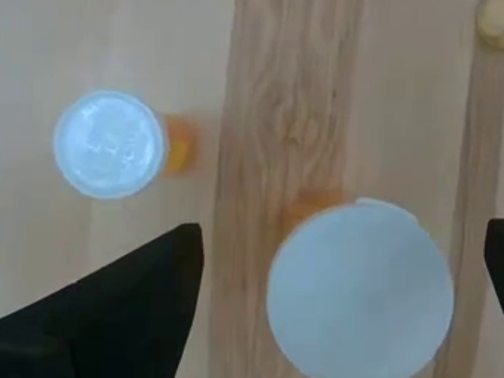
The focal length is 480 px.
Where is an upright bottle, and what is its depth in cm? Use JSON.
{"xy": [360, 291], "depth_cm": 11.5}
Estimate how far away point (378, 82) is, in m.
0.181
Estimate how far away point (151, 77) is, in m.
0.176
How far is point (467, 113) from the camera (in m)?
0.183
